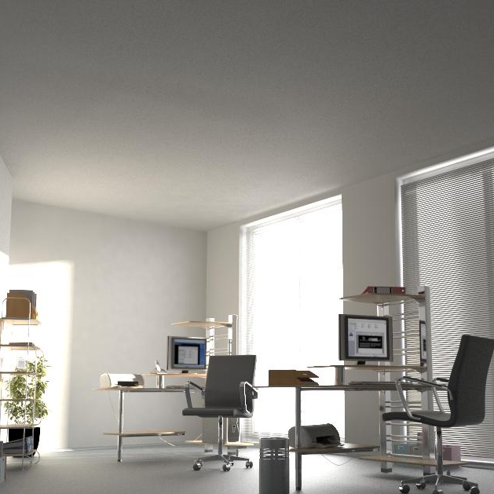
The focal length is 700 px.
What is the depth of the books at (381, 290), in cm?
587.4
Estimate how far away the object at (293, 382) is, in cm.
518.6
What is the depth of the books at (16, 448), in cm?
656.1
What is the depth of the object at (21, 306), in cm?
668.2
